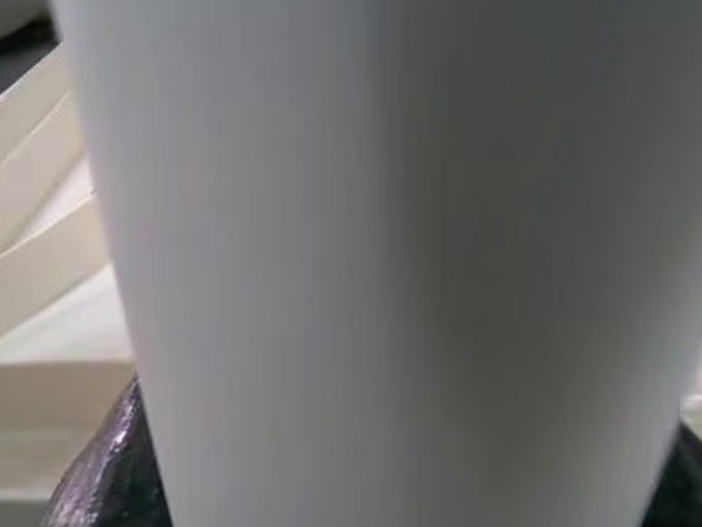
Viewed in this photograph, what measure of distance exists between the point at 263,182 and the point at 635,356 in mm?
33

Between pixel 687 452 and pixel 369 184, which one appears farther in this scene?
pixel 687 452

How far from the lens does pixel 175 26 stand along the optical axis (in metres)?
0.04

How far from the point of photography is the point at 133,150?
0.05m

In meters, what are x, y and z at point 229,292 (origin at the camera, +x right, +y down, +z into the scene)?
(-0.009, 0.002, 0.050)

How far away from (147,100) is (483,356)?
3.0 centimetres

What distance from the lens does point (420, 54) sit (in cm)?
4.1

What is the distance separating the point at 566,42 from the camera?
0.136ft

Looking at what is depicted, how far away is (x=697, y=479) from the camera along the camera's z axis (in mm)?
66

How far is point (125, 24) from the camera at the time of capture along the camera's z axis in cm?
4.4

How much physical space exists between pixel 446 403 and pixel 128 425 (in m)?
0.03

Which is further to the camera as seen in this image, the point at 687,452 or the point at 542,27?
the point at 687,452

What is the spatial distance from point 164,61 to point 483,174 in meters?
0.02

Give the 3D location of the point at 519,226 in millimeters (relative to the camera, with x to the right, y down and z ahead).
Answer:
(11, -2, 46)

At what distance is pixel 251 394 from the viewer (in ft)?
0.17

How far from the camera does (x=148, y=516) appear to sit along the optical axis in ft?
0.20

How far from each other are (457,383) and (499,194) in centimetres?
1.5

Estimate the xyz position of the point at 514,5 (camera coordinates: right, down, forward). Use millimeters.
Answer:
(9, -15, 40)

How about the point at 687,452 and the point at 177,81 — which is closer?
the point at 177,81

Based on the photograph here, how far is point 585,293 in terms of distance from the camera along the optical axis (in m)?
0.05
